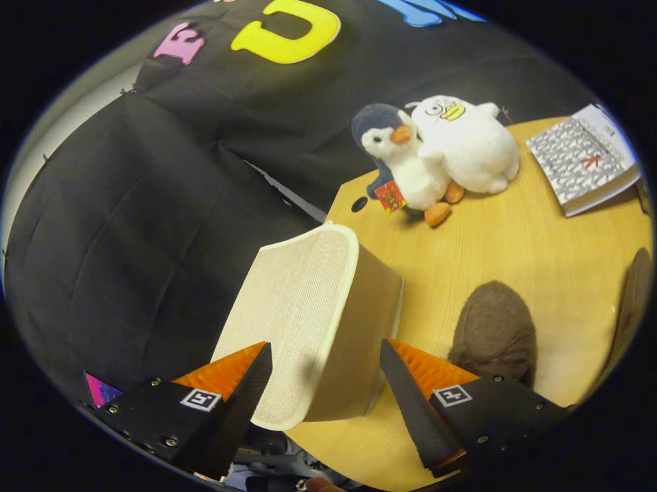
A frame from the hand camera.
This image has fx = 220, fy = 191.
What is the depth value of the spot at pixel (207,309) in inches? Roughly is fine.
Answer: 30
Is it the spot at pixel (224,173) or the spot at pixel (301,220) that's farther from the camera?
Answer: spot at pixel (301,220)
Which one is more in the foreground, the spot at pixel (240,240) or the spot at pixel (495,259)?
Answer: spot at pixel (495,259)
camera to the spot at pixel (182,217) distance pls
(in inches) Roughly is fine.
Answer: 29
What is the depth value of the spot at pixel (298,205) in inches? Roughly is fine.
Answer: 40
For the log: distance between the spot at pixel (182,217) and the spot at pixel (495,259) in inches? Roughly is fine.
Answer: 38
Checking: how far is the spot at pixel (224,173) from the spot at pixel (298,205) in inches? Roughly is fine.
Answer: 15
